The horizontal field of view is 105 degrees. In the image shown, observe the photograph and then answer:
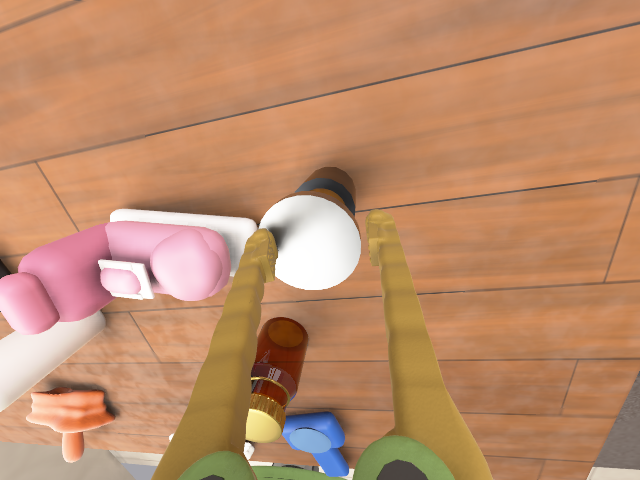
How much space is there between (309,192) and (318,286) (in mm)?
73

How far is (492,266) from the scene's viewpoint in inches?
12.98

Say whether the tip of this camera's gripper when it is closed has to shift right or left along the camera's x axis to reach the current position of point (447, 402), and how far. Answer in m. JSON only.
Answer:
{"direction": "right", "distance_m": 0.027}

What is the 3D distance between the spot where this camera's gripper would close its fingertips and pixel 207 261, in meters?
0.168

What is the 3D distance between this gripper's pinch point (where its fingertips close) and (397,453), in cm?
13.6

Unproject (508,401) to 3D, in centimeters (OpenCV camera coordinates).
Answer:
(33.3, 28.5, 43.1)

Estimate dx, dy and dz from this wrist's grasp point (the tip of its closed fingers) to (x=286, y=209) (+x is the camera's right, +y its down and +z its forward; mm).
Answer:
(-23, -18, -7)

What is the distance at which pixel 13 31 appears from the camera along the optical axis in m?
0.288

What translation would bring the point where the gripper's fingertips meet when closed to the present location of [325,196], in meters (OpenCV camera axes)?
(0.003, -0.027, -0.009)

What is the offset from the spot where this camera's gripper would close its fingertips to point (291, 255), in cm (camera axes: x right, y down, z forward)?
(-2.1, 1.4, 0.8)

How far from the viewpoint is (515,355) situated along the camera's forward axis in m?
0.387

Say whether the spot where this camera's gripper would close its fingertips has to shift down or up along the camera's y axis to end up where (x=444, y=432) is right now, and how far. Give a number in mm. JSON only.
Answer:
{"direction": "down", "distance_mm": 41}

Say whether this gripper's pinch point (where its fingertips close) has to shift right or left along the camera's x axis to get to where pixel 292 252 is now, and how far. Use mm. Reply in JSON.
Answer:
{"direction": "left", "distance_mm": 21}

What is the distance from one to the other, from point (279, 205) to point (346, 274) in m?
0.070

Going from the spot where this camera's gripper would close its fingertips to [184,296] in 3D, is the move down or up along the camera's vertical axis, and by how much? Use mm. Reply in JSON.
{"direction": "down", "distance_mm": 68}

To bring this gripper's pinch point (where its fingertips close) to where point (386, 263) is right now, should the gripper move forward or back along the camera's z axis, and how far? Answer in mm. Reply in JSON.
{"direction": "back", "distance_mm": 62}

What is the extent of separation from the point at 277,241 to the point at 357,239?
0.189 feet

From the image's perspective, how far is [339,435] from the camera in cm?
49.9

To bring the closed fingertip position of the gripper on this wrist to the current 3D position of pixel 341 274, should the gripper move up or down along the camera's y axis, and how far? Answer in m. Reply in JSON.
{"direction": "down", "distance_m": 0.028}

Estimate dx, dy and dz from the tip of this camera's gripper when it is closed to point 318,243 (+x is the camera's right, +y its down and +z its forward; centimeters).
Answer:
(-0.1, 0.5, 0.1)
